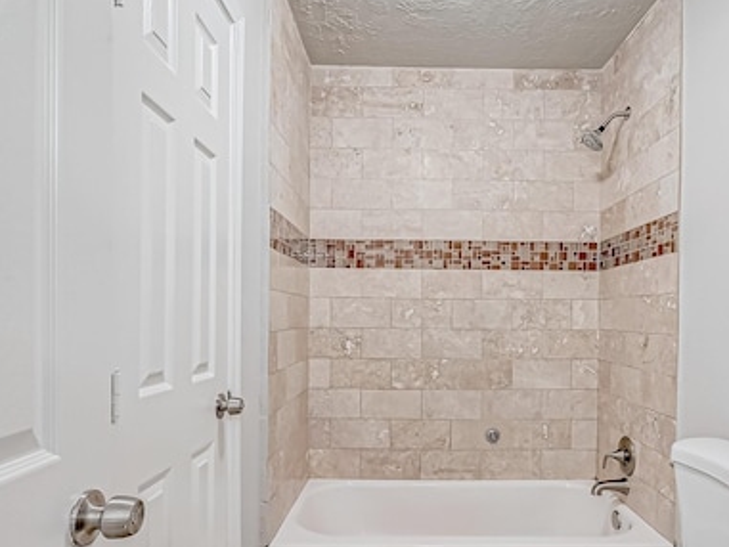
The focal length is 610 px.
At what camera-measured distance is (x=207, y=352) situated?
1.57 m

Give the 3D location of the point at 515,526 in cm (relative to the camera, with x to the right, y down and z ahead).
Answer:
(70, 116, 269)

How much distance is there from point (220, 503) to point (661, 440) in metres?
1.56

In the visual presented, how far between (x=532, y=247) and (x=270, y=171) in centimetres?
137

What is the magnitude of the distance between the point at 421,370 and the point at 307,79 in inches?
56.6

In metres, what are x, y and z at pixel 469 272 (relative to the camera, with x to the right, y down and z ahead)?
(0.51, 0.00, 2.91)

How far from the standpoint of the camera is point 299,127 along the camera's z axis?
2.69 m

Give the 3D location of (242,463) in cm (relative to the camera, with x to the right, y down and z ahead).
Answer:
(-37, 58, 185)

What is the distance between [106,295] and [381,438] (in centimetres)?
220

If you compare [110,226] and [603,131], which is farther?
[603,131]

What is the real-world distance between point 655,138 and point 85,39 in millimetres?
2099

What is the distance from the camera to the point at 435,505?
2726 millimetres

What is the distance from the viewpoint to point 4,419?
64 cm

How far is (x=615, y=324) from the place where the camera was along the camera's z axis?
2.65 metres

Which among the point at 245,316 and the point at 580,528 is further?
the point at 580,528

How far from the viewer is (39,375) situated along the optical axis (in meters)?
0.70

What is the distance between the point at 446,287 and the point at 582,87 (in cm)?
115

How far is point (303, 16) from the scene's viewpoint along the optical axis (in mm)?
2550

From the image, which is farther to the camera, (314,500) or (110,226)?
(314,500)

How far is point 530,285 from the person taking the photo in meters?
2.88

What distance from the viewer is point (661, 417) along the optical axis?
215cm

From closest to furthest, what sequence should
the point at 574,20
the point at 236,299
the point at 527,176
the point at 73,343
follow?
the point at 73,343 → the point at 236,299 → the point at 574,20 → the point at 527,176

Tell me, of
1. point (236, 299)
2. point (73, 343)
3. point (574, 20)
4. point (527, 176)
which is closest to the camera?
point (73, 343)
